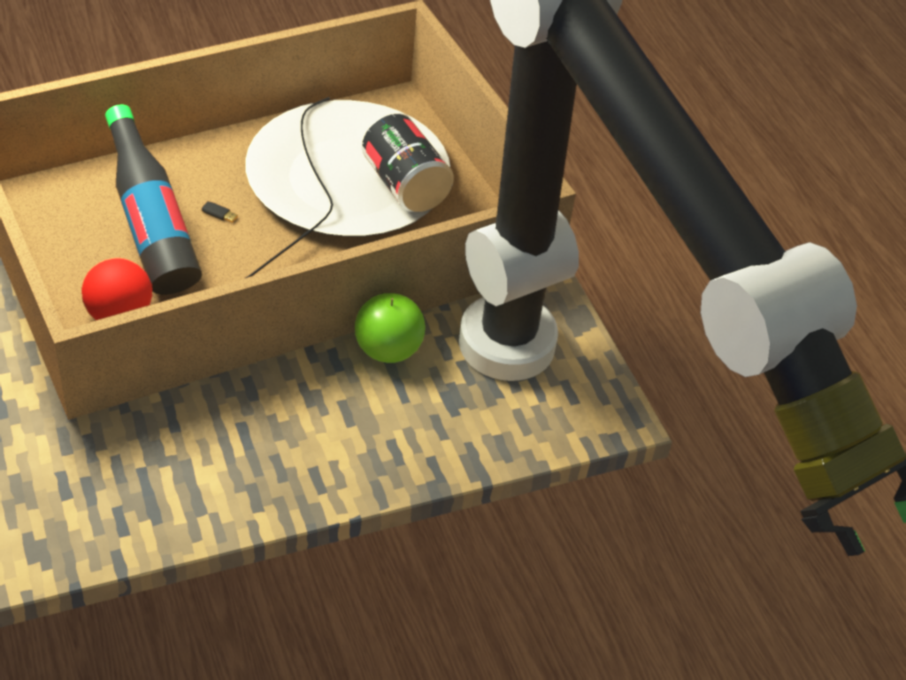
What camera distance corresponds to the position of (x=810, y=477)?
114.3 centimetres

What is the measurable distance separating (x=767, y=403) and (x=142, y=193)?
1284 millimetres

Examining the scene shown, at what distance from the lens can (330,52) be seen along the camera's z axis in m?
1.845

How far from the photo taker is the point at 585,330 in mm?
1665

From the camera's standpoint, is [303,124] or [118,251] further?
[303,124]

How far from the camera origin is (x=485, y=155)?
1.801m

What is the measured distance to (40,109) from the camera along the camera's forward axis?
1.700 metres

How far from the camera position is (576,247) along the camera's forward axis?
1.514m

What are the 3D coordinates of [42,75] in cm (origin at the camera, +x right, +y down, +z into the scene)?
(-83.4, -53.7, 293.8)

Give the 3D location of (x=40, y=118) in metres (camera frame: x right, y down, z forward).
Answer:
(-0.488, -0.262, 1.709)

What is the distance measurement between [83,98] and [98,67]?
1314mm

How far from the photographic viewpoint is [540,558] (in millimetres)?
2248

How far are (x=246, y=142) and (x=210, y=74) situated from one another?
99mm

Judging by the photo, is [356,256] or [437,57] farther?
[437,57]

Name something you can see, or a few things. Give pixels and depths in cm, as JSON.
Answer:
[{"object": "plate", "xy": [335, 166], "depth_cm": 180.9}, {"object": "bottle", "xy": [151, 210], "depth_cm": 161.8}]

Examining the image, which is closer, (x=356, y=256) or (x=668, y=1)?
(x=356, y=256)

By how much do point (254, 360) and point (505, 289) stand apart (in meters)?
0.299

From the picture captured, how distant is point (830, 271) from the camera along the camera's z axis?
1.136m
